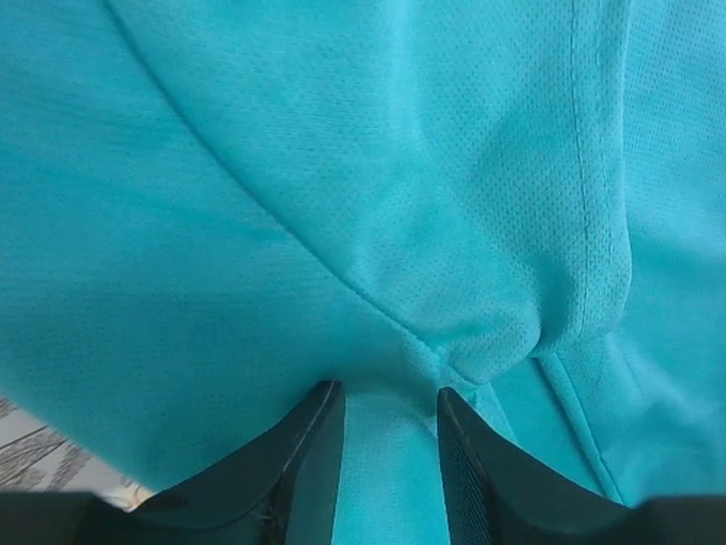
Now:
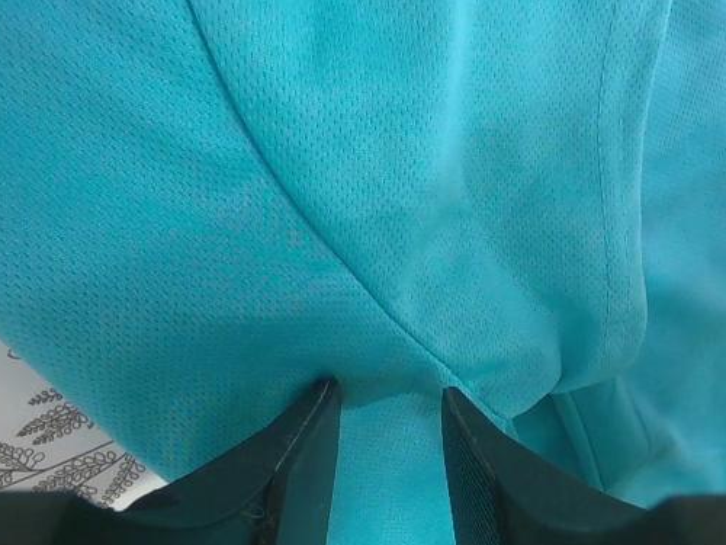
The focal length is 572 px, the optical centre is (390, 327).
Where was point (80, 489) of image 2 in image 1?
[29, 473]
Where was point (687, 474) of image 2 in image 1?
[687, 429]
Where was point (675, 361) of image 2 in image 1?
[670, 311]
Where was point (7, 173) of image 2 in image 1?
out of view
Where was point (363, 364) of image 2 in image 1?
[323, 328]
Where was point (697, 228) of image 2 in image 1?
[690, 167]
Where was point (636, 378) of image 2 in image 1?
[628, 331]
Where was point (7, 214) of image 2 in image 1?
out of view
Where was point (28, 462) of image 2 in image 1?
out of view
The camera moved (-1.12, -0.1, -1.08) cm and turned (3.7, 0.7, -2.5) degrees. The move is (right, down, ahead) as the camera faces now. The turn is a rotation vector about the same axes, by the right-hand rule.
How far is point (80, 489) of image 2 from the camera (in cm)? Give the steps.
Match in image 1: (29, 473)
Lens distortion: small
With the camera's turn undone = (29, 473) rotated by (-3.7, -0.7, 2.5) degrees = (5, 498)
Disparity in x = 5 − 80 = -75 px
Pixels from centre = 5 − 390 = -385 px
Depth = (focal length × move right − pixels from centre × move ahead) / disparity = (572 × (-1.12) − (-385) × (-1.08)) / (-75) = (-640.64 − 415.8) / (-75) = -1056.44 / (-75) = 14.1 cm
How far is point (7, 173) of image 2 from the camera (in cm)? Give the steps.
Match in image 1: out of view, so can't triangulate
Depth by eye ≈ 9.8 cm
